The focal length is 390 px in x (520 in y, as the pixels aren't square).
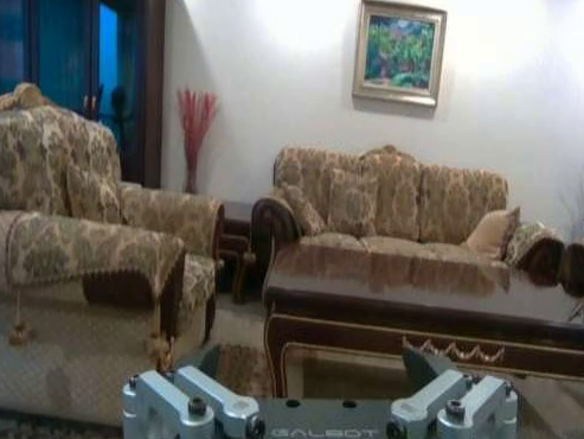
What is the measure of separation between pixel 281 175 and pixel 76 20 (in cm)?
201.0

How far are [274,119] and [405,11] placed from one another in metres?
1.41

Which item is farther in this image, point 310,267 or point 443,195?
point 443,195

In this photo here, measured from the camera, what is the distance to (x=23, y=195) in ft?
5.06

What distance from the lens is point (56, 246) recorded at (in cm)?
137.9

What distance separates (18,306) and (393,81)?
318.7 centimetres

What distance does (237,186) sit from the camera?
147.82 inches

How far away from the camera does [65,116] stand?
6.331ft

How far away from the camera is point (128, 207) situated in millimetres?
2312

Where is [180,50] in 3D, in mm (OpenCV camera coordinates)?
(-1054, -1203, 3654)

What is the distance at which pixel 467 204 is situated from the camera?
10.964ft

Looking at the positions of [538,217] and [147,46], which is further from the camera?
[538,217]

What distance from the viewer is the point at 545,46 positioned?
11.588 feet

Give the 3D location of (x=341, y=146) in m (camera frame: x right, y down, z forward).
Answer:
(0.477, -0.527, 3.684)

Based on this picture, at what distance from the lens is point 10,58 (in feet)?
11.02

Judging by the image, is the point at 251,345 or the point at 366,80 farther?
the point at 366,80

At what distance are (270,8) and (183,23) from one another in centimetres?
83.3

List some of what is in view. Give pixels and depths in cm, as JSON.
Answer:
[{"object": "table", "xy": [442, 297], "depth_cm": 179.9}]
